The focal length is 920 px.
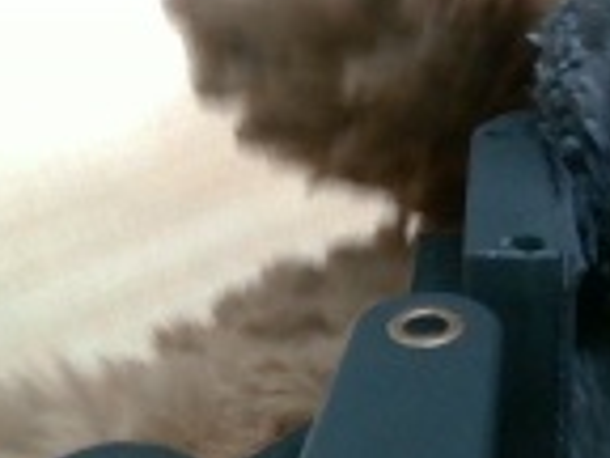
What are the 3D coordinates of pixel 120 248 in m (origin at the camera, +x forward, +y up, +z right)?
(0.241, -0.004, -0.043)

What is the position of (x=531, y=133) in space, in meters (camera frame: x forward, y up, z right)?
(0.104, 0.011, 0.026)

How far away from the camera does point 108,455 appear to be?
0.071 meters

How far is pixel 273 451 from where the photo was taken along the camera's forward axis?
79 mm

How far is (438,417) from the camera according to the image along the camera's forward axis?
6.5 cm

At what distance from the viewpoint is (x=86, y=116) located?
264 mm

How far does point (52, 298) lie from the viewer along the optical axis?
9.17 inches

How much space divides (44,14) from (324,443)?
0.800ft

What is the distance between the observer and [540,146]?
0.099 metres

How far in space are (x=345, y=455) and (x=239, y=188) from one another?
19.2 centimetres

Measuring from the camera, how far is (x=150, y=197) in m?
0.250

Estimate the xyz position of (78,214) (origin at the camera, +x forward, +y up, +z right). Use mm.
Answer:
(246, 4, -54)

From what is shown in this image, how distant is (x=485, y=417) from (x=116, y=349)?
0.560ft

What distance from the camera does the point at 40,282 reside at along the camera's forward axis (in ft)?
0.772

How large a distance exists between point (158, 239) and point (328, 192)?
0.044 meters

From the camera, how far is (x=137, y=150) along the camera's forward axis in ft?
0.848
